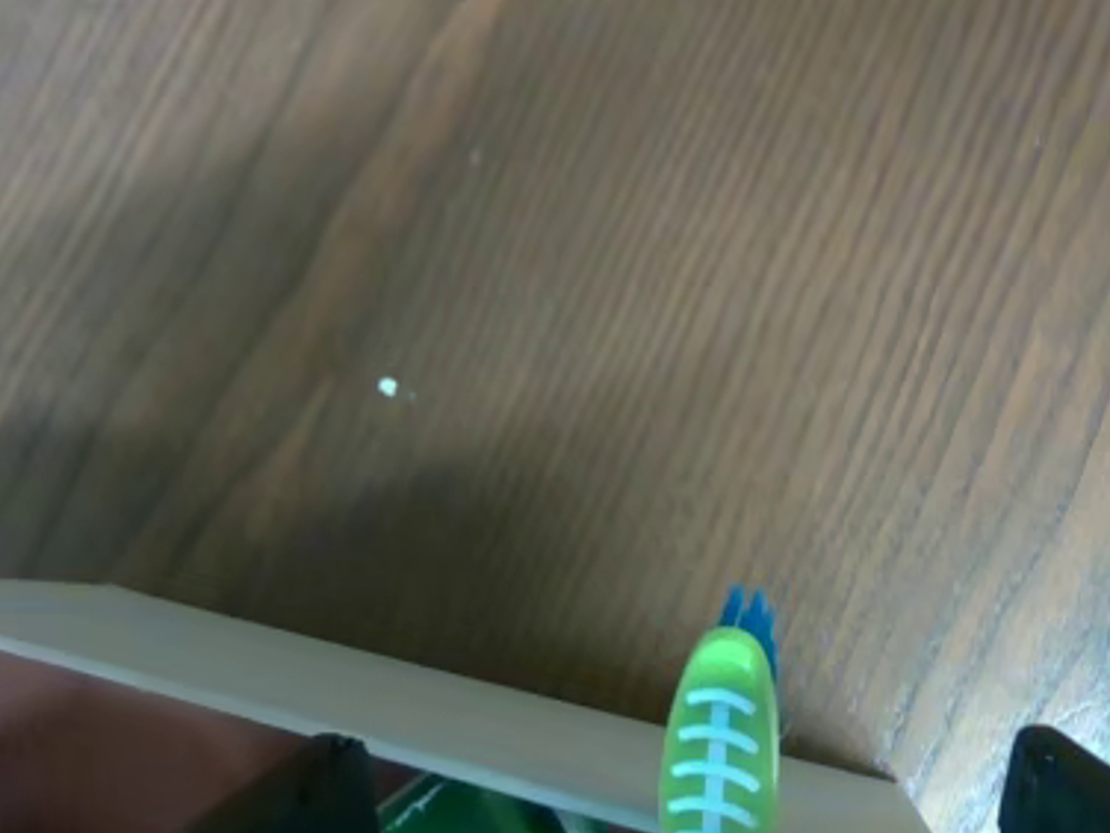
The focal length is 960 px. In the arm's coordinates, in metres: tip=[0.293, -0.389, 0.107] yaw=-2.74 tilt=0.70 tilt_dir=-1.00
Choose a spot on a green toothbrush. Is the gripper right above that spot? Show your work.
Green toothbrush: pixel (724, 716)
Where the gripper would land: (660, 776)
Gap right in the picture: about 0.007 m
Gap up in the picture: about 0.007 m
Picture right, in the arm's axes = (cos(yaw), sin(yaw)) = (cos(-2.74), sin(-2.74)) = (-0.920, -0.391)
Picture up, in the arm's axes = (-sin(yaw), cos(yaw)) = (0.391, -0.920)
Move = gap right * picture right + gap up * picture up = 0.007 * (-0.920, -0.391) + 0.007 * (0.391, -0.920) = (-0.004, -0.009) m
Target = tip + move = (0.293, -0.389) + (-0.004, -0.009) = (0.289, -0.398) m
Distance to move = sqrt((-0.004)^2 + (-0.009)^2) = 0.010 m
Lined up (within 0.02 m)? 0.010 < 0.02, so yes
